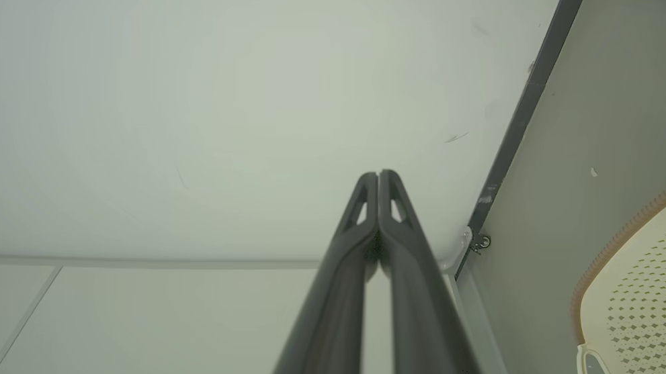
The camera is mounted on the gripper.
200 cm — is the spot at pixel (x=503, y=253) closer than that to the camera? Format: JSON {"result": true}
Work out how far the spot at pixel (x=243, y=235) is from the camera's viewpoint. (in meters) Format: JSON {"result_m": 0.99}
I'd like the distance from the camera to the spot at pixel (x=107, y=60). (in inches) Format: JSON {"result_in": 25}
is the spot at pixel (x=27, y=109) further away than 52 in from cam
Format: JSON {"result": false}
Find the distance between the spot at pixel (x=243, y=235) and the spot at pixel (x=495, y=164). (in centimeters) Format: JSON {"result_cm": 73}
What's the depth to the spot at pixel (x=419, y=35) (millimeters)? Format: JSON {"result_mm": 611}
